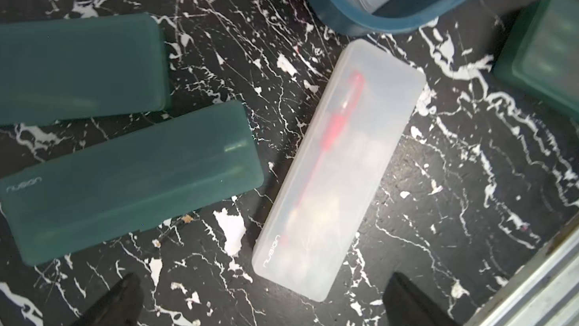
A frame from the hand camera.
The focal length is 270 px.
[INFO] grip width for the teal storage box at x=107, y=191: 7.0 cm
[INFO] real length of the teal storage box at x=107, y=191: 19.3 cm
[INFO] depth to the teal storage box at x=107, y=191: 20.3 cm
